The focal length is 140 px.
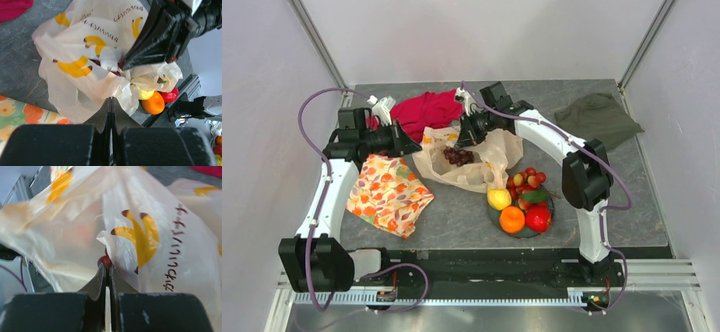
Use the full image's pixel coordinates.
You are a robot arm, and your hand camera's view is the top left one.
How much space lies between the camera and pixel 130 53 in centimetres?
24.0

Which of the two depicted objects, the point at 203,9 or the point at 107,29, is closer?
the point at 203,9

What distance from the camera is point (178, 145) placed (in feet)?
0.102

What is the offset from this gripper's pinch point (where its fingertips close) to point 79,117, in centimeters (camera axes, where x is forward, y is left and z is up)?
(5.4, 4.8, -3.2)

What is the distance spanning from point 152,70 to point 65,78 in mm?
166

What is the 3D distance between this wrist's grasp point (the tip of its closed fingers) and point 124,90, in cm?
2.1

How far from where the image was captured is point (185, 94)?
0.709m

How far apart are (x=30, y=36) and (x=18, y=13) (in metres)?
0.046

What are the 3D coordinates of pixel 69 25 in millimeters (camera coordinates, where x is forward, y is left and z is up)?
(266, 86, 115)

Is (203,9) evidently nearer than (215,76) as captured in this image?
Yes

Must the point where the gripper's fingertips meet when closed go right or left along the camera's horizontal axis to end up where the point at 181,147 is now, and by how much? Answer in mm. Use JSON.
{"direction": "right", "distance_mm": 17}

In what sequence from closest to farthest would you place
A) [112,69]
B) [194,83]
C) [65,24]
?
1. [112,69]
2. [65,24]
3. [194,83]

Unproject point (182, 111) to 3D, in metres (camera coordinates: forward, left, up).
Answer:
(0.624, -0.320, -0.130)

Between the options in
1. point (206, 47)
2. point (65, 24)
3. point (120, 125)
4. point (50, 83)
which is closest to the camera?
point (120, 125)

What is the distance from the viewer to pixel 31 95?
0.950 ft

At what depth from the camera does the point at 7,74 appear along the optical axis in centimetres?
26.6

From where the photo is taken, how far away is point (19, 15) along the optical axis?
282 mm

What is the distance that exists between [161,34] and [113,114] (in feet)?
0.493

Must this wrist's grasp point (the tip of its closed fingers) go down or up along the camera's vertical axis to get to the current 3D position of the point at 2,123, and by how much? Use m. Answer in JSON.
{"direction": "down", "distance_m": 0.050}

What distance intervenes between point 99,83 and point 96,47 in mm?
80

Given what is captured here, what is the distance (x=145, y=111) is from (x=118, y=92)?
1.175 feet

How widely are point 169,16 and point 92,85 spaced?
134 mm

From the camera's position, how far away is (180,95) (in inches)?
27.00

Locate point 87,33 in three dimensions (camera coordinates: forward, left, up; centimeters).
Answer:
(24.0, 4.6, 8.9)

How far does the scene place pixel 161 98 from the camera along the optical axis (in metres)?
0.471

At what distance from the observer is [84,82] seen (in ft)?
0.612

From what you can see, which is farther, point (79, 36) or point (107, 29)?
point (107, 29)
